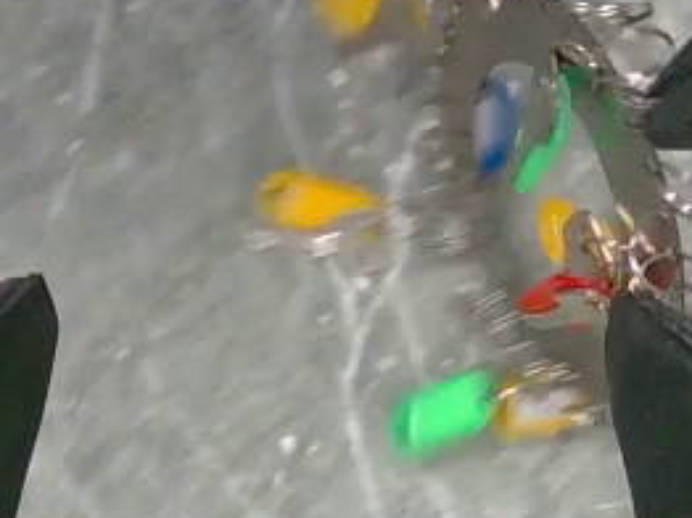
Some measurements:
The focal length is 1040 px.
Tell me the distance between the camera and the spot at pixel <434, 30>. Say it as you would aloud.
forty-two centimetres
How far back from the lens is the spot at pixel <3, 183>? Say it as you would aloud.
forty-one centimetres
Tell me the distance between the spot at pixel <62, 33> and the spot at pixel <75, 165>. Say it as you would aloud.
six centimetres
